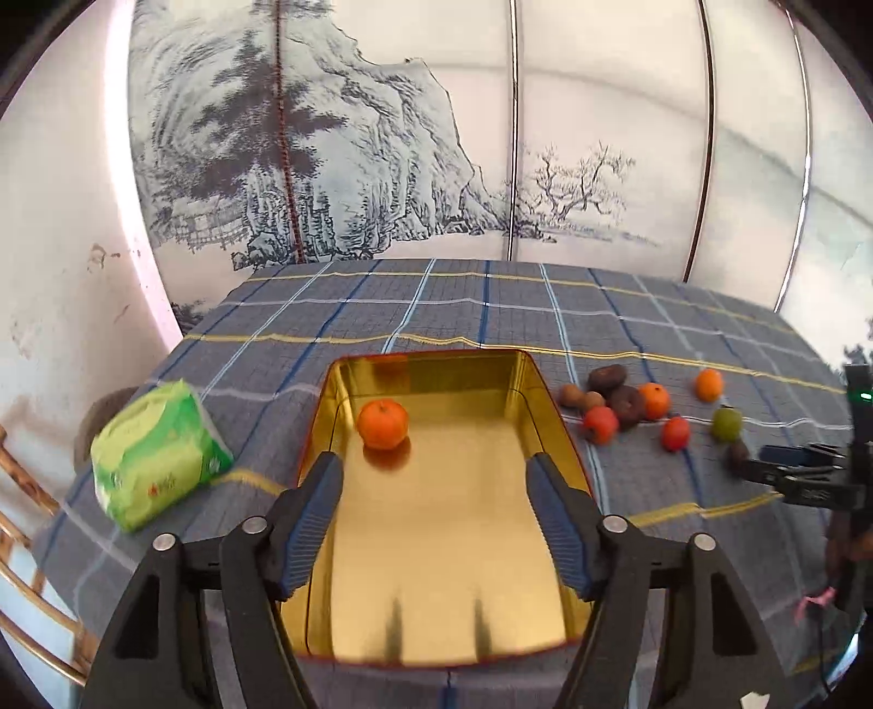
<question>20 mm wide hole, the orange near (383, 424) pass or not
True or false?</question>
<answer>false</answer>
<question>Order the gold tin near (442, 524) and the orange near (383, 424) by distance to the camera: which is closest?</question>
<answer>the gold tin</answer>
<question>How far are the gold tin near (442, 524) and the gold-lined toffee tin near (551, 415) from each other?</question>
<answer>about 113 mm</answer>
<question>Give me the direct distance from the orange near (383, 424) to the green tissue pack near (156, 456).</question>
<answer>about 192 mm</answer>
